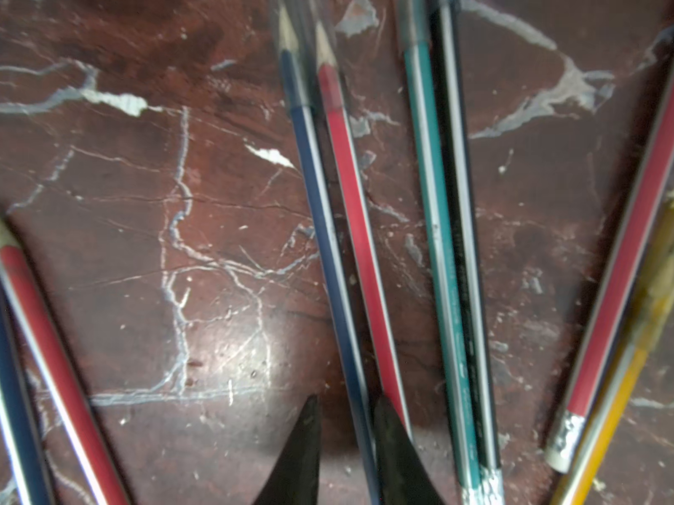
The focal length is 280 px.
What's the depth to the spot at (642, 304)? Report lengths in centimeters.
Roughly 8.9 centimeters.
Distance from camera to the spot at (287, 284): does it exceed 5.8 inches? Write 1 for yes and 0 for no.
0
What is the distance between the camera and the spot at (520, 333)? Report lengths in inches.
Somewhere near 3.8 inches.
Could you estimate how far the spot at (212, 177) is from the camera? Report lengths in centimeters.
The spot at (212, 177) sits about 9.7 centimeters away.
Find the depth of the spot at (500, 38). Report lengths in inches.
Around 3.5 inches.
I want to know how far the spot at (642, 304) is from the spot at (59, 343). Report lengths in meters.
Close to 0.198 meters.
